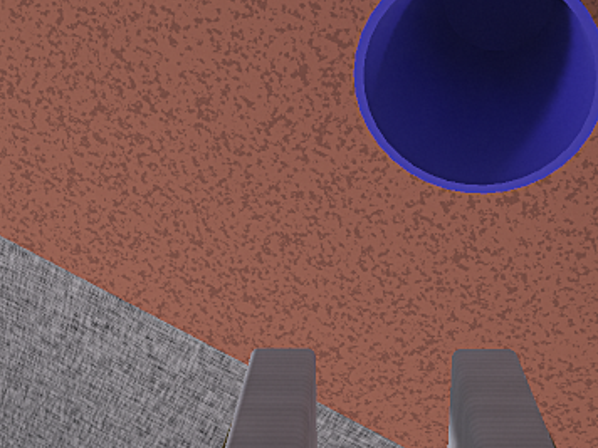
I want to know how far the point at (x=202, y=220) is from the camera. Give it in mm. Just the number. -> 403
From the camera's point of view, is the cup seen at (x=482, y=67) or the point at (x=298, y=54) farther away? -> point at (x=298, y=54)
Estimate how far from the lens the point at (x=543, y=312) is. Give it in mm. Just the number. -> 367
I want the one farther from the camera, the point at (x=205, y=338) or the point at (x=346, y=74). -> point at (x=205, y=338)
Given 670 millimeters, is the point at (x=368, y=378) nearer the camera than that? (yes/no) -> Yes
What's the straight distance from the cup seen at (x=482, y=67) over to the point at (x=368, y=378) in mm? Just the number. -> 212
